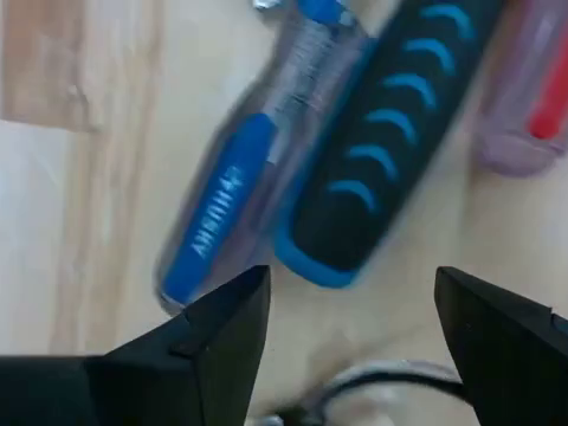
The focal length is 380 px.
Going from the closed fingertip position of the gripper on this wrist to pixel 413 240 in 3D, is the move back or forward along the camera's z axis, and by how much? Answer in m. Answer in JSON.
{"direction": "forward", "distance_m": 0.023}

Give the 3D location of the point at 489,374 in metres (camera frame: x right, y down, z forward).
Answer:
(0.041, 0.032, 0.073)

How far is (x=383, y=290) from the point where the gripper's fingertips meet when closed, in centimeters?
3.2

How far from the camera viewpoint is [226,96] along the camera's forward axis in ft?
0.454

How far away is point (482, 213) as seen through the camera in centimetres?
12.6

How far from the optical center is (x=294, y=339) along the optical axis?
0.466 feet

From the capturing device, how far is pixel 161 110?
5.64 inches

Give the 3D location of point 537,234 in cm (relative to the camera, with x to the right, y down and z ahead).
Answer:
(8.7, 0.7, 12.4)

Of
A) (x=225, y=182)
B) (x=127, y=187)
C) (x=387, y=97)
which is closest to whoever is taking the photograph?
(x=387, y=97)

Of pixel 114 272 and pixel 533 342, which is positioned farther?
pixel 114 272

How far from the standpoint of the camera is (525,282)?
12.6 cm

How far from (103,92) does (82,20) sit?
1.06 inches

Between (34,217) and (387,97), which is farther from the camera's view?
(34,217)

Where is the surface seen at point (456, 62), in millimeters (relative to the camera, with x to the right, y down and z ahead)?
(44, -38, 94)

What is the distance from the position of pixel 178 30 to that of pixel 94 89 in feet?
0.126

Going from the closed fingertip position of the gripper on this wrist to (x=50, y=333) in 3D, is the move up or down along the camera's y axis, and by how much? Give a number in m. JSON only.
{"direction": "down", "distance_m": 0.028}

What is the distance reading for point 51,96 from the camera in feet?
0.493

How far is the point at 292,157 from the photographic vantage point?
13.0 cm

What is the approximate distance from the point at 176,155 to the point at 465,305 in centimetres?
10.9

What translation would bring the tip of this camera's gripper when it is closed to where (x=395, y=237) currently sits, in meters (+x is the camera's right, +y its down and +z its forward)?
(0.020, -0.012, 0.024)

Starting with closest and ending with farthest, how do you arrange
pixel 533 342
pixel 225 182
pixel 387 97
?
pixel 533 342 < pixel 387 97 < pixel 225 182

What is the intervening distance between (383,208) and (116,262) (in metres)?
0.106

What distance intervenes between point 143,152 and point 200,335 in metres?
0.098

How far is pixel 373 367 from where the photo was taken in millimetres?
138

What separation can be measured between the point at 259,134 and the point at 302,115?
0.050ft

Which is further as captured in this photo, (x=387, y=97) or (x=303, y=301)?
(x=303, y=301)

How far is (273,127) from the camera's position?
4.83 inches
